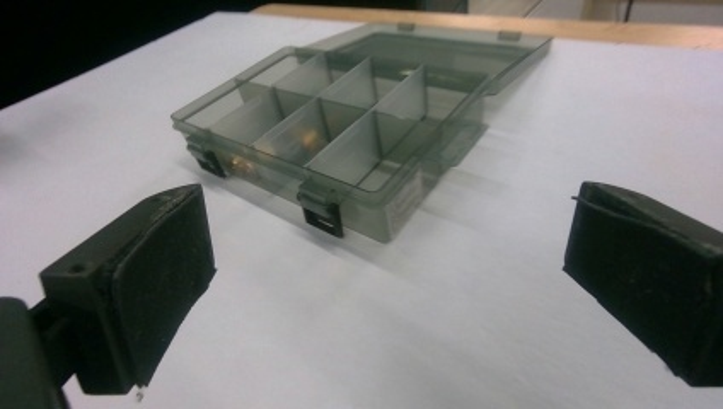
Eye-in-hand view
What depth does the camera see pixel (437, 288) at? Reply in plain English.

The z-distance from the camera to pixel (437, 288) is 6.9 inches.

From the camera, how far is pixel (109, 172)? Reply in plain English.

From the viewpoint of this photo, pixel (109, 172) is 12.3 inches away.

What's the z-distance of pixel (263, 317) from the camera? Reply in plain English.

Pixel (263, 317) appears at a camera distance of 7.3 inches.

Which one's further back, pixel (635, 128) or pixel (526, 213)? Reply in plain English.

Of pixel (635, 128) and pixel (526, 213), the one sitting further away is pixel (635, 128).

